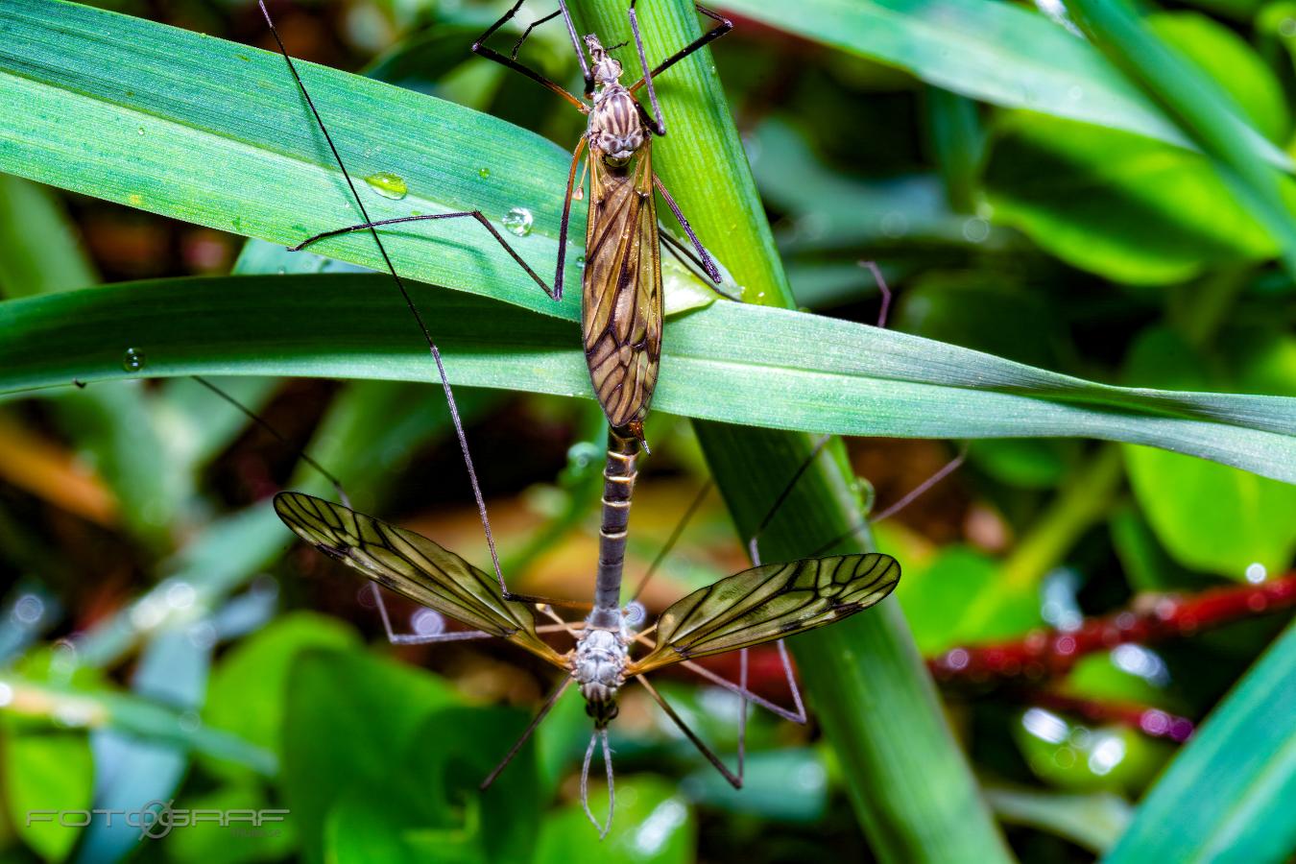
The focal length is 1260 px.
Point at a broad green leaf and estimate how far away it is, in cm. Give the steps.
Position in the image: (1117, 203)
Endpoints: (991, 160), (1273, 252)
Apparent size = sqrt((1273 - 991)^2 + (252 - 160)^2) = 297 px
Real size ≈ 1.7 cm
Distance = focal length * real size / apparent size = 1260 * 1.7 / 297 = 7.2 cm
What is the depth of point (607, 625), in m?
0.070
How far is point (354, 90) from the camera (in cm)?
5.1
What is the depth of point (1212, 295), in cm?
8.0
